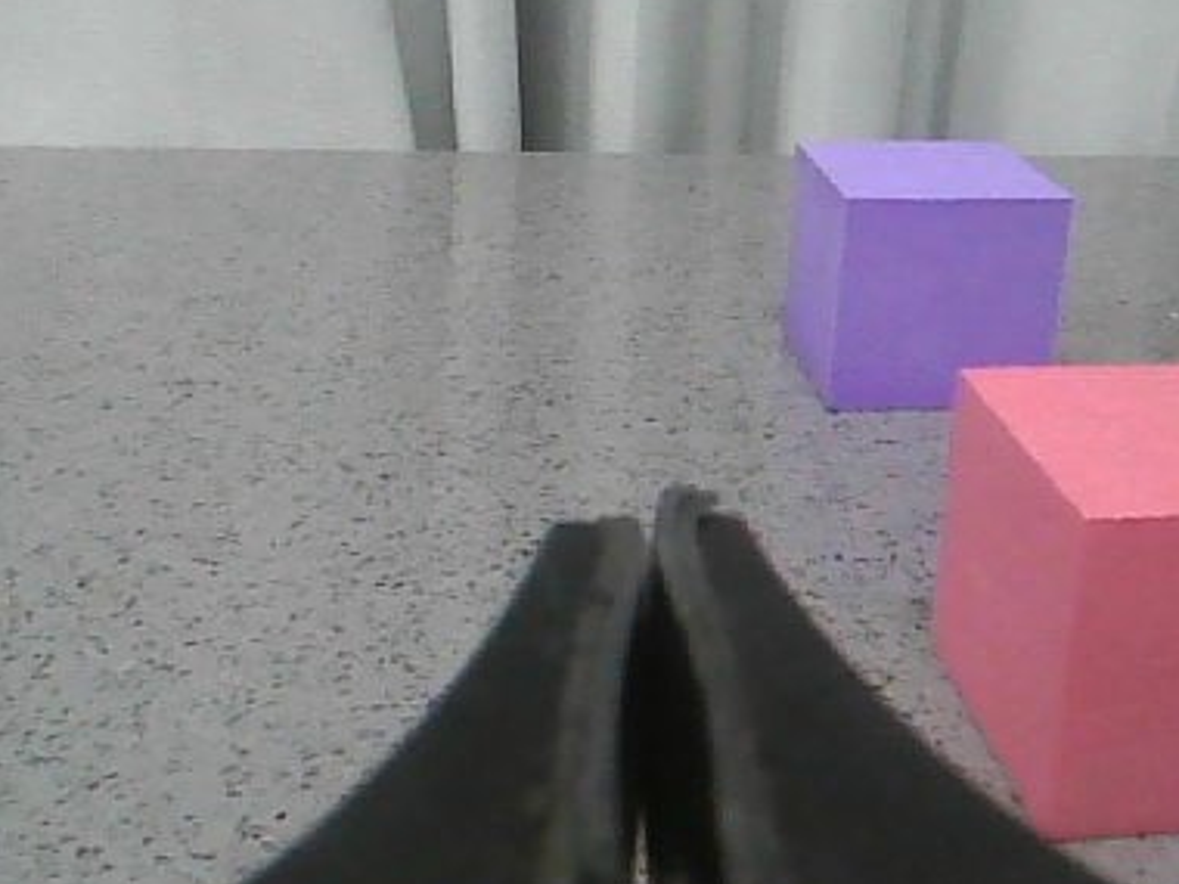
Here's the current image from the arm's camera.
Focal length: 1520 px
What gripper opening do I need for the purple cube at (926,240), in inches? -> Close to 3.1 in.
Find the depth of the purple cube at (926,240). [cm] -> Its depth is about 39.2 cm.
